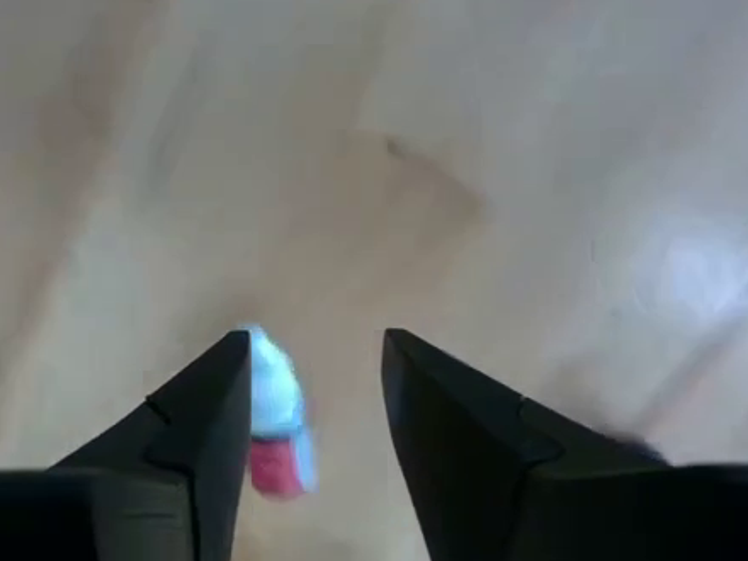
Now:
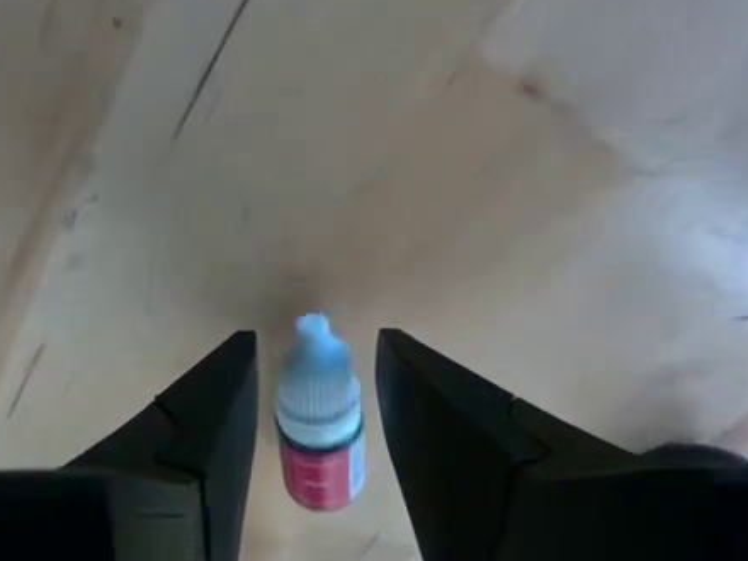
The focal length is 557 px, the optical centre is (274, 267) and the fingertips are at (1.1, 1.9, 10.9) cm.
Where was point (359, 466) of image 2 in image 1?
[306, 455]
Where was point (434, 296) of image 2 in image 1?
[347, 307]
